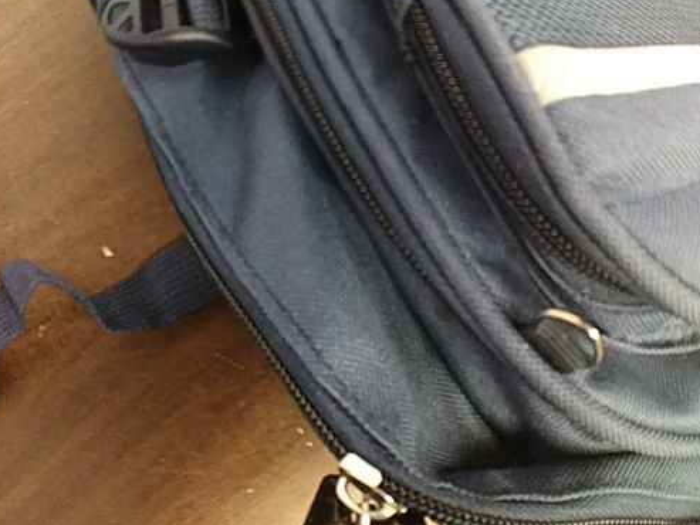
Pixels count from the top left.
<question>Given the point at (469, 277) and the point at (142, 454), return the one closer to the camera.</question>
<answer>The point at (469, 277)</answer>
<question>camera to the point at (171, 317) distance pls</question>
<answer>15.9 centimeters</answer>
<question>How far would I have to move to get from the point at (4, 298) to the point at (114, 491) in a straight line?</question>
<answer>8.2 centimeters</answer>
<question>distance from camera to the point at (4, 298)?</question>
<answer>14.8 centimeters</answer>
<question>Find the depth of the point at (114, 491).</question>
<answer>14.5 centimeters</answer>
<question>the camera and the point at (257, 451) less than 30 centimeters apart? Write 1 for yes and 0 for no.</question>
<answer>1</answer>
